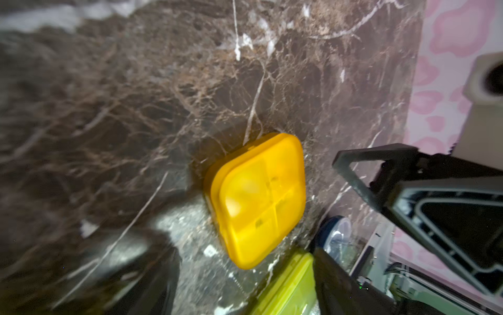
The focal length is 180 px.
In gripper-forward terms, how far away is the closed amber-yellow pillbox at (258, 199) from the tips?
2.2 centimeters.
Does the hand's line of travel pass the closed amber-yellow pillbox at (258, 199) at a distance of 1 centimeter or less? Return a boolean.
False
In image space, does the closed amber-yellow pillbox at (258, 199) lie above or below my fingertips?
Above.
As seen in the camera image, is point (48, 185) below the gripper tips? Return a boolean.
False.
